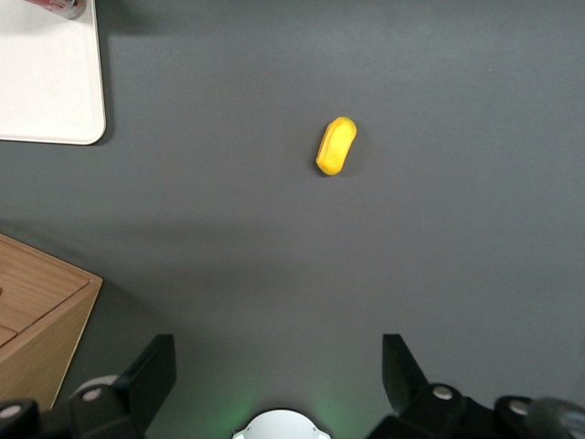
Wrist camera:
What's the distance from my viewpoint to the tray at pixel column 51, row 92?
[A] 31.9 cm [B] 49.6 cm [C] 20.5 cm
B
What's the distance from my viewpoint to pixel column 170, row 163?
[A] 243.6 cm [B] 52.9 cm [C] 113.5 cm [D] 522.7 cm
B
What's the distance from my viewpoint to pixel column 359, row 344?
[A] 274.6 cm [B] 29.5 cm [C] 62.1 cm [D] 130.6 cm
C
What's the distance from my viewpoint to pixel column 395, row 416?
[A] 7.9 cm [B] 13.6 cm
A
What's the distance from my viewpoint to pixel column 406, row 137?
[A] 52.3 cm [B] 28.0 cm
A
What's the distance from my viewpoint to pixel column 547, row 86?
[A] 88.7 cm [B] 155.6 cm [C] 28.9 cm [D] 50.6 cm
D
